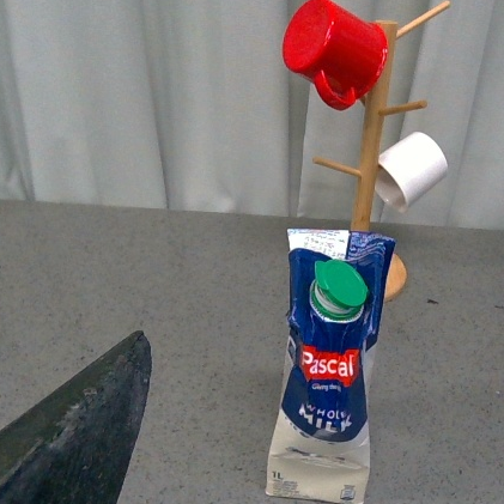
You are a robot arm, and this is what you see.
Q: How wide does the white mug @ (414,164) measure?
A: about 87 millimetres
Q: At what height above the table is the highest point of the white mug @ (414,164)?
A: about 169 millimetres
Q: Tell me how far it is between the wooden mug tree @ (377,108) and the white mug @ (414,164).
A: about 78 millimetres
